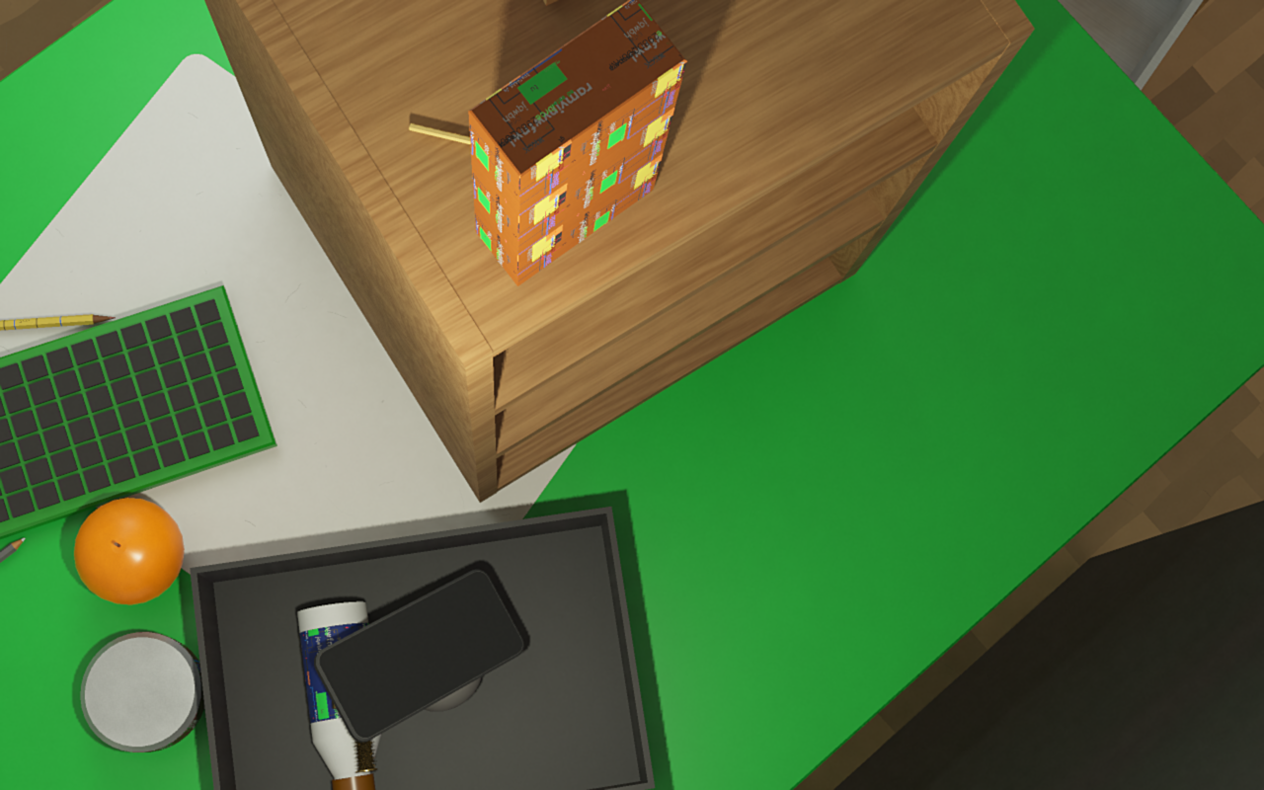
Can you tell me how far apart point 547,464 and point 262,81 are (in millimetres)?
430

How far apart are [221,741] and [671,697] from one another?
328 mm

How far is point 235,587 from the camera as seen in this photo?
1.311m

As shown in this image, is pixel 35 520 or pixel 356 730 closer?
pixel 356 730

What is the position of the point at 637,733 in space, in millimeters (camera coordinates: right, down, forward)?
(4, 242, 1267)

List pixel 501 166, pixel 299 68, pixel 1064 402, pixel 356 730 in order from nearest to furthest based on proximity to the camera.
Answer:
pixel 501 166 < pixel 299 68 < pixel 356 730 < pixel 1064 402

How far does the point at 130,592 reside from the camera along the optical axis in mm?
1253

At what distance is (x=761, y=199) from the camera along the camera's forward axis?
1.058m

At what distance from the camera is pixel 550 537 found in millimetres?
1335

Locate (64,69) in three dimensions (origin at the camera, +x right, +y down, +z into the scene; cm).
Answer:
(-44.4, -25.5, 138.4)

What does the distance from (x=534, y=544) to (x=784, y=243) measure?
30.4 centimetres

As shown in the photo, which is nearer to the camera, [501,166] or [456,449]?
[501,166]

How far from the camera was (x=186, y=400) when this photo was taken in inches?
52.06

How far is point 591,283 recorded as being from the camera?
0.879 meters

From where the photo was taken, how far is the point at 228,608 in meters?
1.308

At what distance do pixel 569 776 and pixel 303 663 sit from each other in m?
0.211

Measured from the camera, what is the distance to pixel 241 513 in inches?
52.19

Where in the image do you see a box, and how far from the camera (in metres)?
[573,139], 0.713 metres
